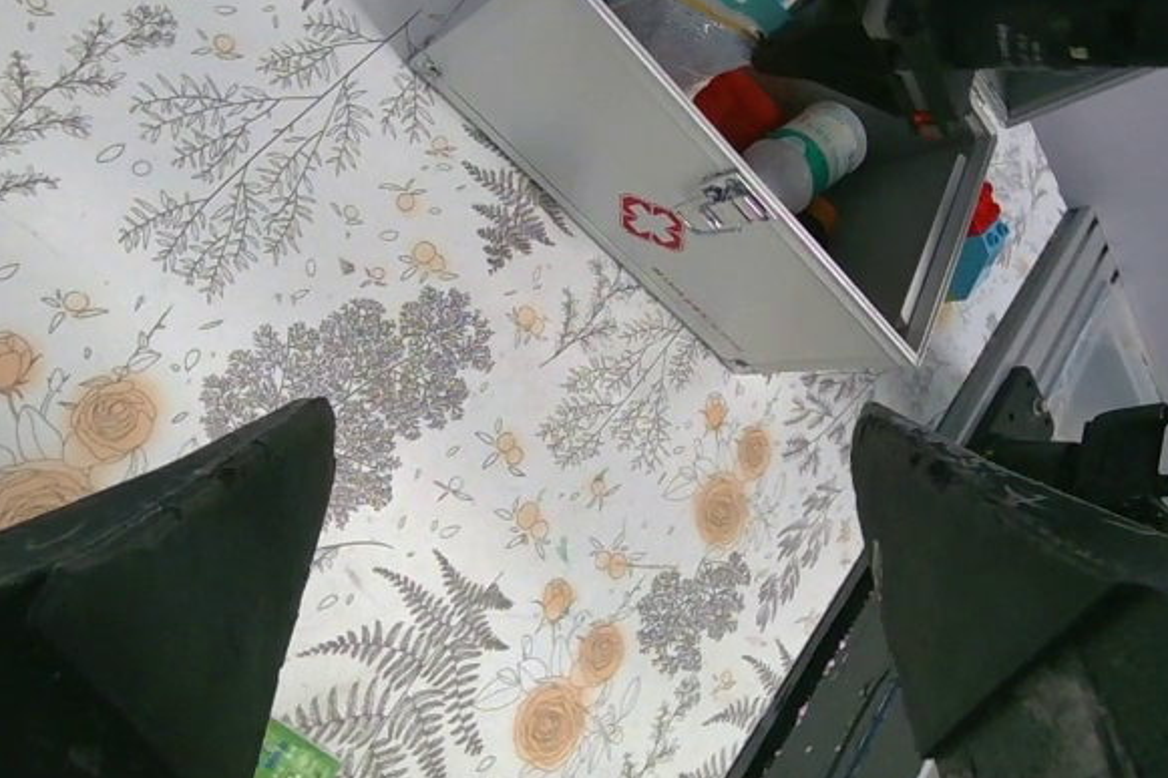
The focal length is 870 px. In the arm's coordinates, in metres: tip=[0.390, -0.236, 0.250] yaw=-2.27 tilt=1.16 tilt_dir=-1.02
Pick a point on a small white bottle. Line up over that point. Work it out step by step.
Small white bottle: pixel (803, 159)
Spot straight below the gripper: (233, 443)
Offset right in the image ≈ 0.266 m
Offset up in the image ≈ 0.156 m
Image right, in the arm's axes = (cos(yaw), sin(yaw)) = (cos(-2.27), sin(-2.27)) = (-0.644, -0.765)
Image up, in the arm's axes = (-sin(yaw), cos(yaw)) = (0.765, -0.644)
Move = offset right * image right + offset up * image up = 0.266 * (-0.644, -0.765) + 0.156 * (0.765, -0.644) = (-0.052, -0.304) m
New position = tip + move = (0.390, -0.236) + (-0.052, -0.304) = (0.338, -0.540) m
Distance to move = sqrt((-0.052)^2 + (-0.304)^2) = 0.308 m
Lined up already (within 0.02 m)? 0.308 >= 0.02, so no
